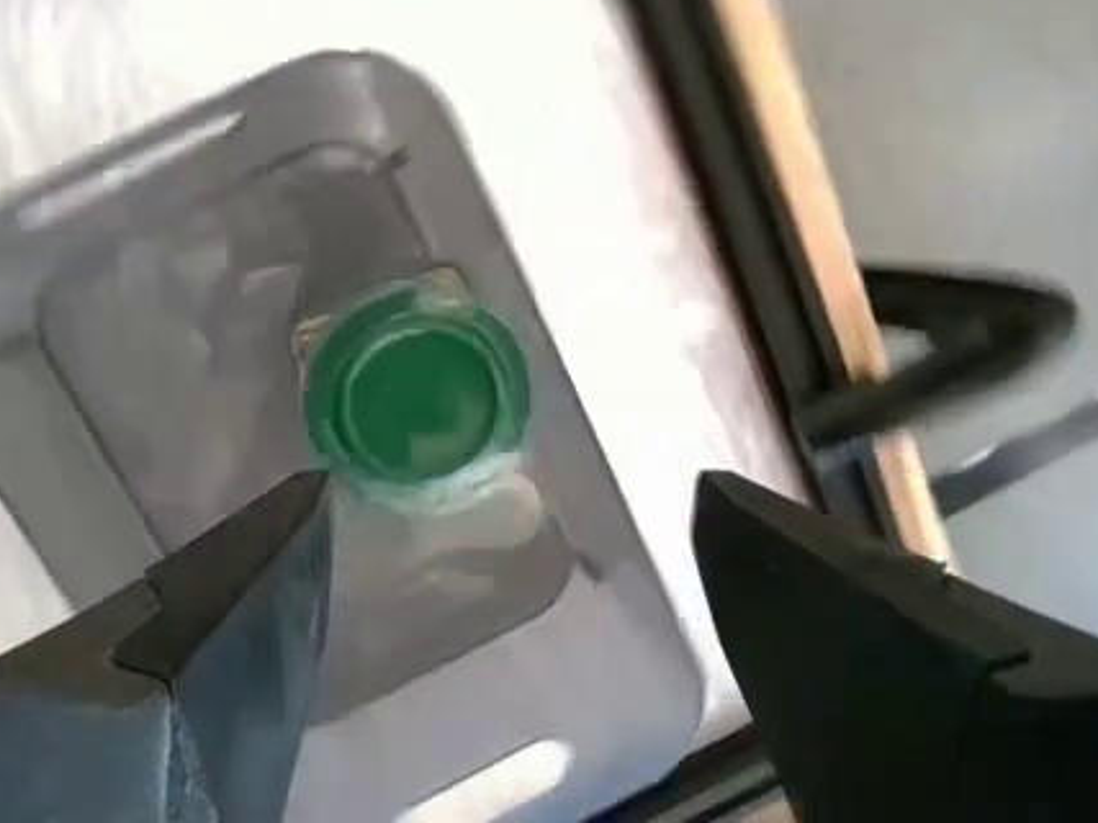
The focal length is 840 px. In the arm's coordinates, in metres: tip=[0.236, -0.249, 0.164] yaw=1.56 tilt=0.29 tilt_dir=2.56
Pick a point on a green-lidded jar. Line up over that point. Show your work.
Green-lidded jar: at (412, 394)
Spot straight below the gripper: (462, 436)
Offset right in the image: about -0.009 m
Offset up in the image: about 0.008 m
Image right, in the arm's axes = (cos(yaw), sin(yaw)) = (cos(1.56), sin(1.56)) = (0.011, 1.000)
Image up, in the arm's axes = (-sin(yaw), cos(yaw)) = (-1.000, 0.011)
Move = offset right * image right + offset up * image up = -0.009 * (0.011, 1.000) + 0.008 * (-1.000, 0.011) = (-0.008, -0.009) m
Target = tip + move = (0.236, -0.249) + (-0.008, -0.009) = (0.228, -0.258) m
Distance to move = sqrt((-0.008)^2 + (-0.009)^2) = 0.012 m
Already lined up (within 0.02 m)? 0.012 < 0.02, so yes
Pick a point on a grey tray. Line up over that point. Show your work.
Grey tray: at (99, 284)
Spot straight below the gripper: (462, 436)
Offset right in the image: about -0.091 m
Offset up in the image: about 0.025 m
Image right, in the arm's axes = (cos(yaw), sin(yaw)) = (cos(1.56), sin(1.56)) = (0.011, 1.000)
Image up, in the arm's axes = (-sin(yaw), cos(yaw)) = (-1.000, 0.011)
Move = offset right * image right + offset up * image up = -0.091 * (0.011, 1.000) + 0.025 * (-1.000, 0.011) = (-0.026, -0.091) m
Target = tip + move = (0.236, -0.249) + (-0.026, -0.091) = (0.210, -0.340) m
Distance to move = sqrt((-0.026)^2 + (-0.091)^2) = 0.095 m
Already lined up (within 0.02 m)? 0.095 >= 0.02, so no
